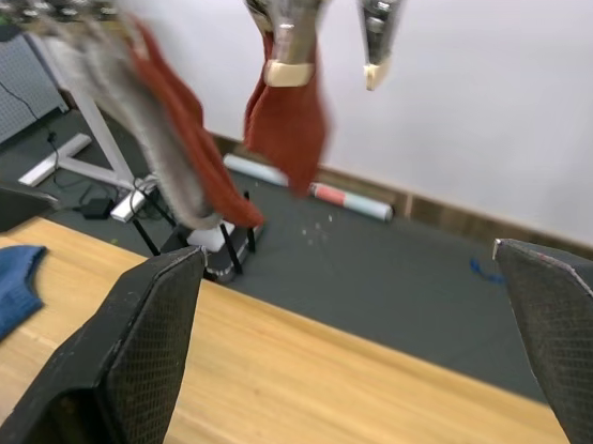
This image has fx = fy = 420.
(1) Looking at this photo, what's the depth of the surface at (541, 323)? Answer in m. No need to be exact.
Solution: The camera is 0.08 m from the surface at (541, 323).
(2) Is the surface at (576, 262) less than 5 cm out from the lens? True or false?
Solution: False
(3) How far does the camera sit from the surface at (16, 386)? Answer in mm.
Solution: 369 mm.
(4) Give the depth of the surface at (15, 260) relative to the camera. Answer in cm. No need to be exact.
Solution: Approximately 44 cm.
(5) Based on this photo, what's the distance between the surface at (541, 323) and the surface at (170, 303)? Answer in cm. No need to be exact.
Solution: roughly 7 cm
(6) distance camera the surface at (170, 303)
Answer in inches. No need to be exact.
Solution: Estimated at 3 in.
